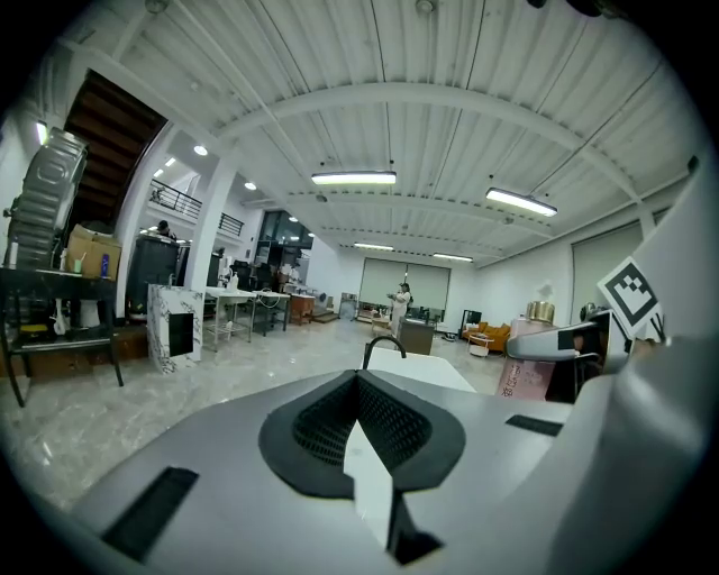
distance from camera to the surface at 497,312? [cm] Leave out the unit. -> 418
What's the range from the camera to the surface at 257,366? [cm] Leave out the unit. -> 174
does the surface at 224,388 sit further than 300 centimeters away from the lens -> nope
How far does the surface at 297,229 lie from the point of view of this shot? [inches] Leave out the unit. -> 206
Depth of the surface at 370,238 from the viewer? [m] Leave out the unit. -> 4.98
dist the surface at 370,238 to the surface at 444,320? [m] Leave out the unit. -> 3.44
